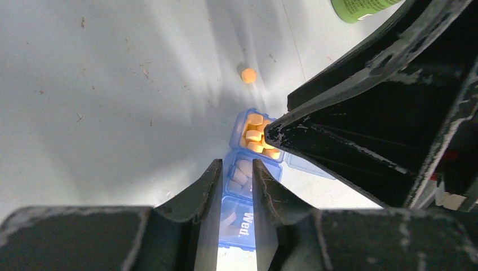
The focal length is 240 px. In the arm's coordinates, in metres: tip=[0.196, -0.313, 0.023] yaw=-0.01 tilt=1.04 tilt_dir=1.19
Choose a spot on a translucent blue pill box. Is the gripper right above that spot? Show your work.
Translucent blue pill box: at (239, 228)
Where the gripper would land: (237, 166)
Error right in the picture ≈ 0.003 m
Error up in the picture ≈ -0.039 m
Picture right, in the arm's axes = (cos(yaw), sin(yaw)) = (cos(-0.01), sin(-0.01)) = (1.000, -0.010)
Picture up, in the arm's axes = (-sin(yaw), cos(yaw)) = (0.010, 1.000)
Move = error right × picture right + error up × picture up = 0.003 × (1.000, -0.010) + (-0.039) × (0.010, 1.000) = (0.003, -0.039) m
New position = tip + move = (0.196, -0.313) + (0.003, -0.039) = (0.199, -0.352) m
Distance to move = √(0.003² + (-0.039)²) = 0.039 m
Lined up (within 0.02 m)? 0.039 ≥ 0.02, so no
